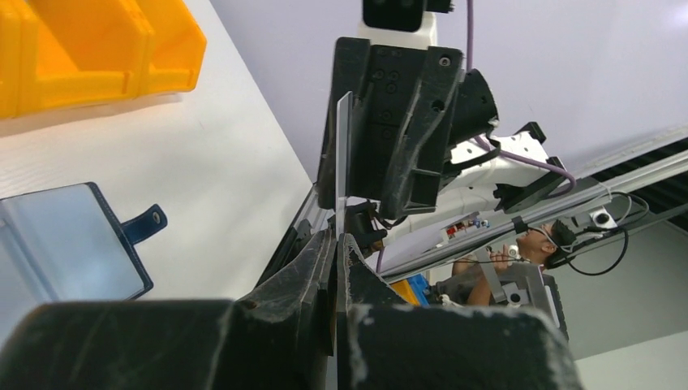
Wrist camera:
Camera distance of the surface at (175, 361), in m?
0.030 metres

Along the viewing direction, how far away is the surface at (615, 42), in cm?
73.8 centimetres

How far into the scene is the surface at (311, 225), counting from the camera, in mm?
697 millimetres

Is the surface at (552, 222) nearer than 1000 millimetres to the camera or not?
yes

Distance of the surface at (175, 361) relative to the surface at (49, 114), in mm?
352 millimetres

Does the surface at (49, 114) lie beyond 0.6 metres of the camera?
no

